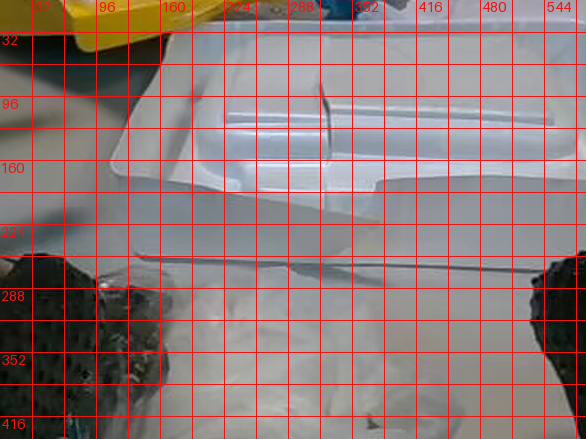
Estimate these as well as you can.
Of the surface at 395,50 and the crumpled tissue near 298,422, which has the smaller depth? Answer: In the comparison between the surface at 395,50 and the crumpled tissue near 298,422, the closer to the camera is the crumpled tissue near 298,422.
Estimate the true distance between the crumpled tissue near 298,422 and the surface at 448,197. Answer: Between the crumpled tissue near 298,422 and the surface at 448,197, the distance is 75 millimeters.
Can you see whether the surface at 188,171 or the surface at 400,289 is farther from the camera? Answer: Between the surface at 188,171 and the surface at 400,289, the object deeper in the scene is the surface at 188,171.
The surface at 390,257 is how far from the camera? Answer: The distance between the lens and the surface at 390,257 is 183 millimeters.
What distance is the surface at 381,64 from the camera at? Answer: The camera depth at the surface at 381,64 is 217 millimeters.
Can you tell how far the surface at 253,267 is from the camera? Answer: In camera coordinates, the surface at 253,267 has a depth of 191 millimeters.
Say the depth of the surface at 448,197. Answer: The distance between the lens and the surface at 448,197 is 168 millimeters.
